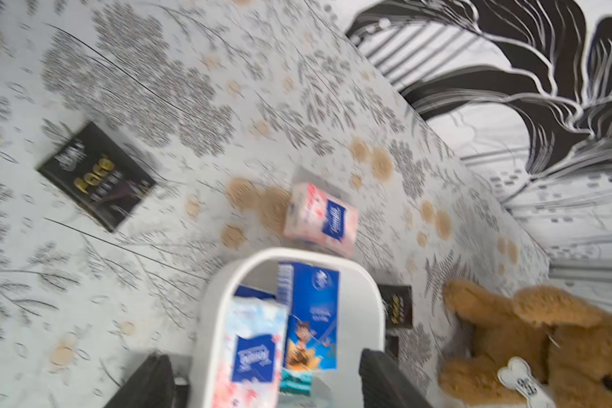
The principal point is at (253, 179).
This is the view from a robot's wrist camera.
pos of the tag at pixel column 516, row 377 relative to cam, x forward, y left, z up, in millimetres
(371, -298, -210)
